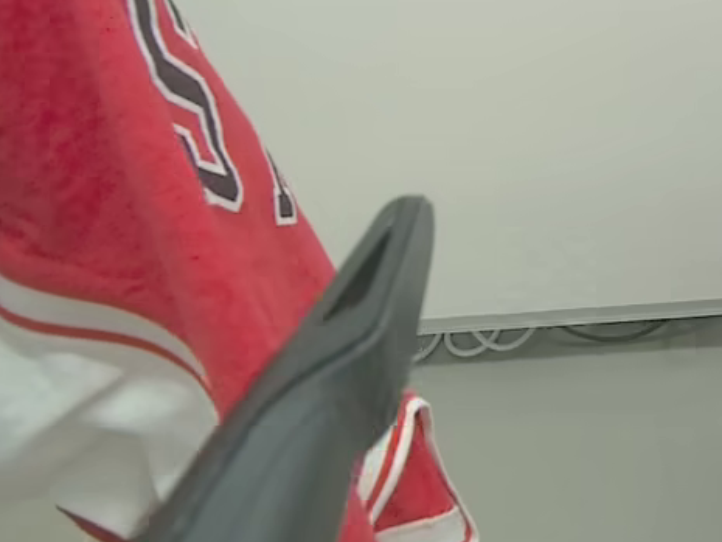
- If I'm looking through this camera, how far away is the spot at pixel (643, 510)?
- about 64.2cm
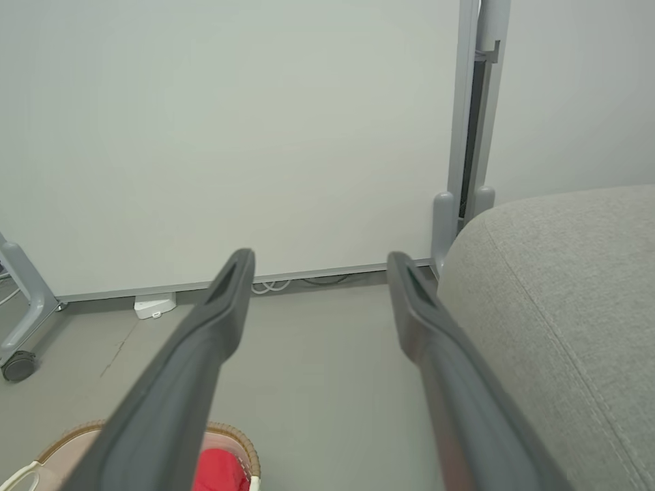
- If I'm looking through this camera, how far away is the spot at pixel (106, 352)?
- about 73.0cm
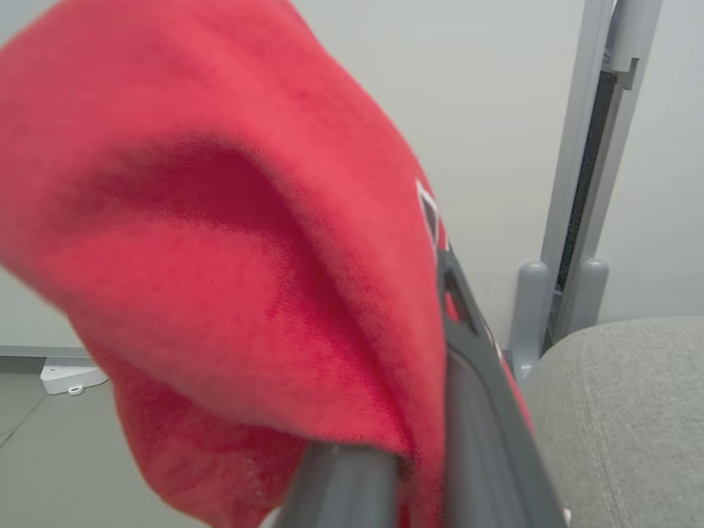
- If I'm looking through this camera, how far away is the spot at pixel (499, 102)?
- about 47.6cm
